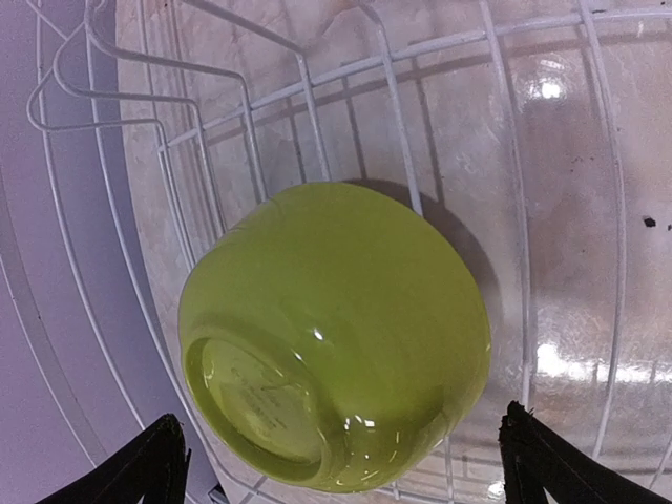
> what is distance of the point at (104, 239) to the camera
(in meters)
0.27 m
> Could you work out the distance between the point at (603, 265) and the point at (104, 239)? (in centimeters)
33 cm
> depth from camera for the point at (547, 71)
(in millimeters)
96 mm
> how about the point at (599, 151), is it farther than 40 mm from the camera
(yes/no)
Yes
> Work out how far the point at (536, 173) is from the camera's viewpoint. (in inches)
4 in
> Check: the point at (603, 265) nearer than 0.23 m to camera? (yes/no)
Yes
